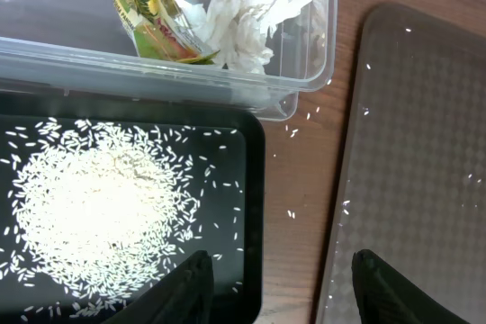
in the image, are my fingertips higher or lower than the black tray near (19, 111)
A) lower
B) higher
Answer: A) lower
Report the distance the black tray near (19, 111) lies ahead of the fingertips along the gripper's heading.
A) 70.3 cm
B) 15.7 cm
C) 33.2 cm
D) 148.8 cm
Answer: B) 15.7 cm
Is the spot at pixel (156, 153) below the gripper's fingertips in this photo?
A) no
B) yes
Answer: A) no
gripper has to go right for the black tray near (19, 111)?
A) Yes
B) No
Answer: B) No
